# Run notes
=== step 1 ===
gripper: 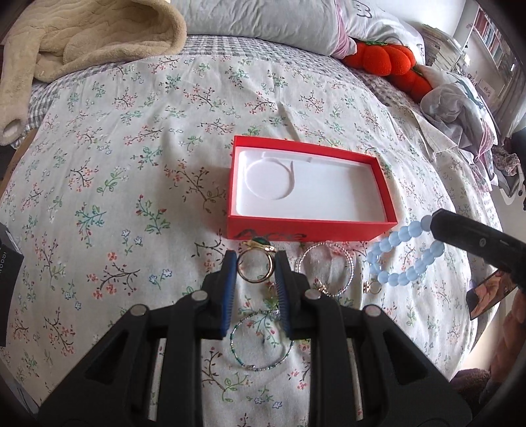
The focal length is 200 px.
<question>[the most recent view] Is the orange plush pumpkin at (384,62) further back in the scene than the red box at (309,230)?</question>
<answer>yes</answer>
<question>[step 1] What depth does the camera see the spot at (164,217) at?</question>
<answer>around 7.8 inches</answer>
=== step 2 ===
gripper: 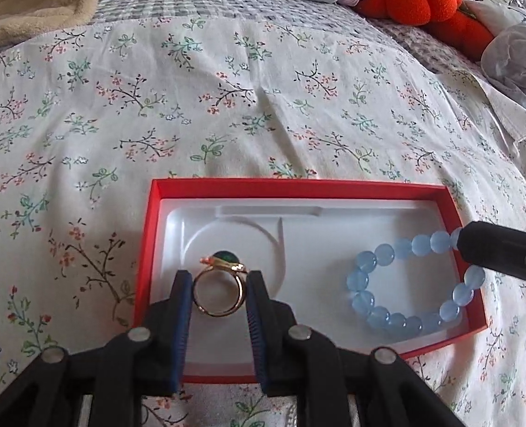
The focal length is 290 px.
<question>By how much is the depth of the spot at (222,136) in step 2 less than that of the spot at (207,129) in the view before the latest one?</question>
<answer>1.7 inches</answer>
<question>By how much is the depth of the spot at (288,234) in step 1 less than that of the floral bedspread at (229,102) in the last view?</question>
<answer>3.2 inches</answer>
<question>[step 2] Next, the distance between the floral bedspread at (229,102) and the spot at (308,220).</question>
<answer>around 6.9 inches</answer>
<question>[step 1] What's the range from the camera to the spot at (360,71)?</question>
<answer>around 23.4 inches</answer>
